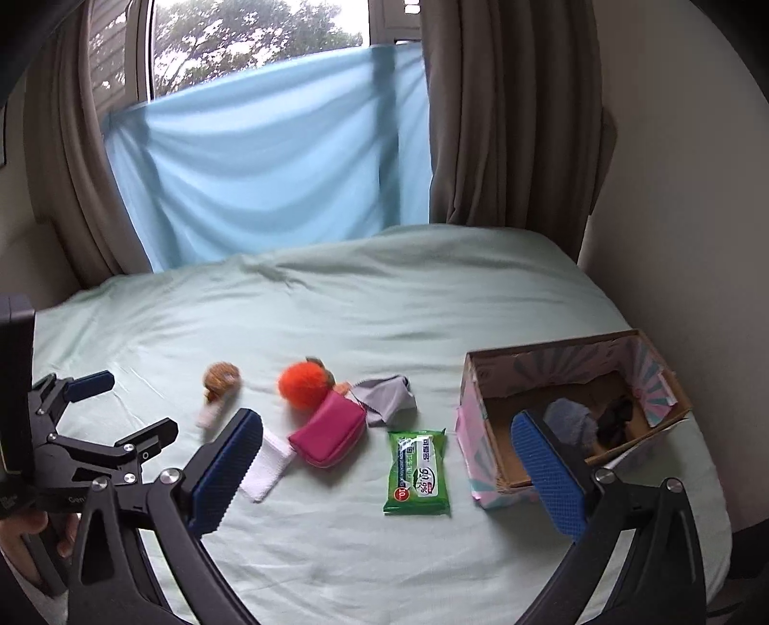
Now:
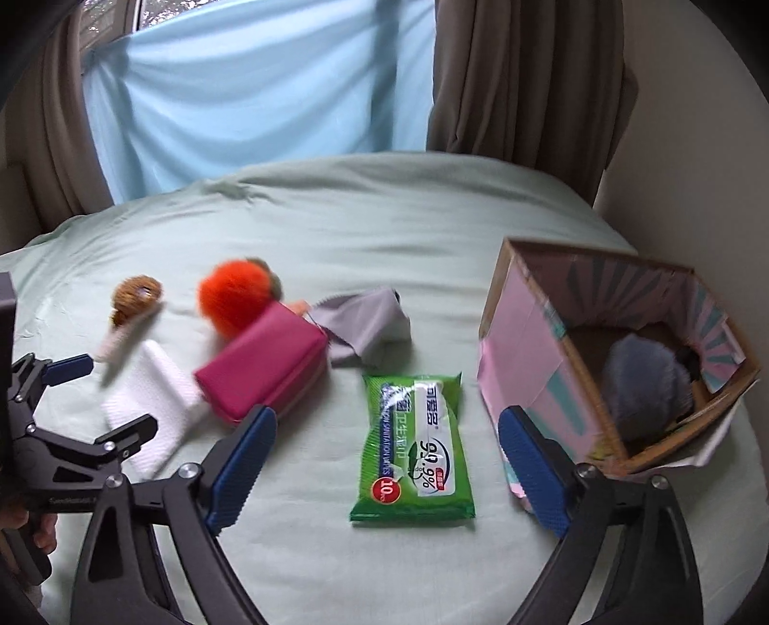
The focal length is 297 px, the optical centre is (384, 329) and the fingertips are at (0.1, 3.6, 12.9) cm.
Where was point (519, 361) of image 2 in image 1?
[472, 425]
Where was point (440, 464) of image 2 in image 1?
[430, 480]
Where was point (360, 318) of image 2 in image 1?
[385, 397]
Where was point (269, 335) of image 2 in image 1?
[332, 412]
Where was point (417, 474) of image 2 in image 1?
[417, 485]
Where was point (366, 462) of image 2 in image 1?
[391, 480]
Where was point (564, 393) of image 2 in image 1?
[486, 449]
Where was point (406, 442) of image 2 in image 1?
[412, 469]
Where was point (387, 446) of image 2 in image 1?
[402, 471]
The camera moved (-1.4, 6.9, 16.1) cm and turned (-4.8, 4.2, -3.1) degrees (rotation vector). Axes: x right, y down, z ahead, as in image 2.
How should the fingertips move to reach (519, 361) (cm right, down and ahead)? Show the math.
Match in image 1: (472, 425)
Lens distortion: small
Without the rotation = (472, 425) rotated by (4.8, -4.2, 3.1) degrees = (443, 401)
Disparity in x = 443 − 519 = -76 px
Pixels from centre = 443 − 384 = 59 px
Depth = (focal length × move right − pixels from centre × move ahead) / disparity = (297 × (-1.4) − 59 × 16.1) / (-76) = (-415.8 − 949.9) / (-76) = -1365.7 / (-76) = 18.0 cm
Right of the camera ≈ 8.8 cm
Down from the camera ≈ 2.2 cm
From the fingertips = (right, down, depth) − fingertips = (8.8, 2.2, 18.0) − (0.1, 3.6, 12.9) = (8.7, -1.4, 5.1) cm
Between the fingers? no
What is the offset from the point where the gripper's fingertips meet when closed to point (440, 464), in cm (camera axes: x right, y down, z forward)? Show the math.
Match in image 1: (430, 480)
Lens distortion: large, but it has little effect on this depth
Without the rotation = (430, 480) rotated by (4.8, -4.2, 3.1) degrees = (399, 450)
Disparity in x = 399 − 440 = -41 px
Pixels from centre = 399 − 384 = 15 px
Depth = (focal length × move right − pixels from centre × move ahead) / disparity = (297 × (-1.4) − 15 × 16.1) / (-41) = (-415.8 − 241.5) / (-41) = -657.3 / (-41) = 16.0 cm
Right of the camera ≈ 3.3 cm
Down from the camera ≈ 8.0 cm
From the fingertips = (right, down, depth) − fingertips = (3.3, 8.0, 16.0) − (0.1, 3.6, 12.9) = (3.2, 4.4, 3.1) cm
Between the fingers? no
